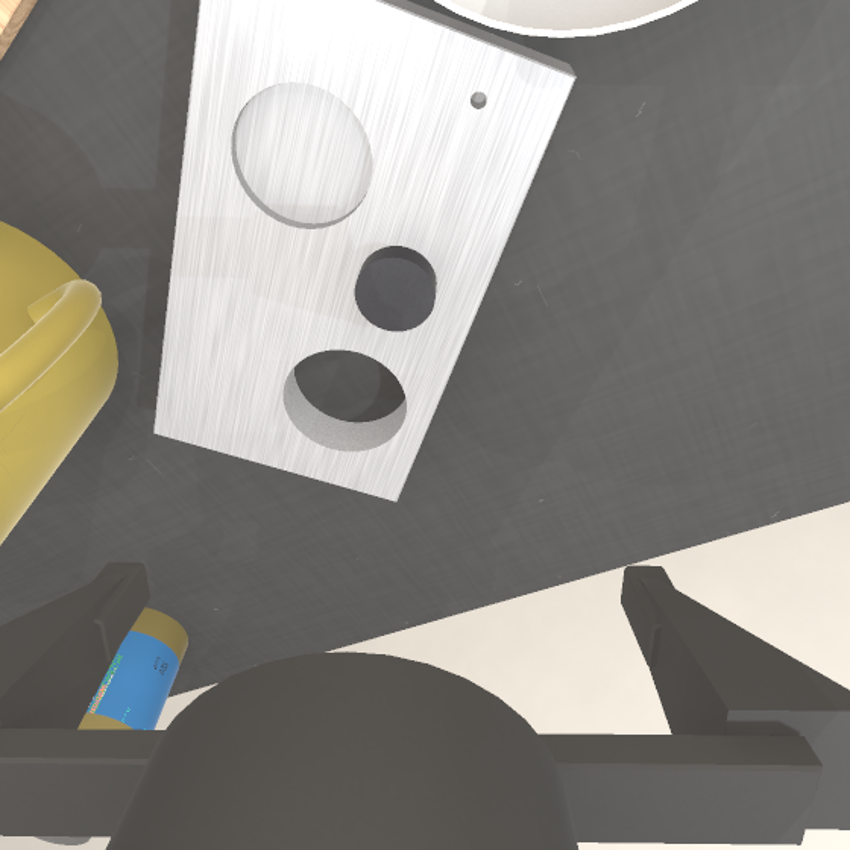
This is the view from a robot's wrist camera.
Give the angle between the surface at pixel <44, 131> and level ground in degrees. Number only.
0

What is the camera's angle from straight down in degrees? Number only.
37

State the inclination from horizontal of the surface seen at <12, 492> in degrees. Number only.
90

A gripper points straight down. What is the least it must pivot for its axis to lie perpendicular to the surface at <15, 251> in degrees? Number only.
89

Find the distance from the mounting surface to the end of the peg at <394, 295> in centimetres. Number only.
1

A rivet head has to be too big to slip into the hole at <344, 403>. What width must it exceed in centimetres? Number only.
5

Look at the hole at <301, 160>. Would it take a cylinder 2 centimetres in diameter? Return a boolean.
true

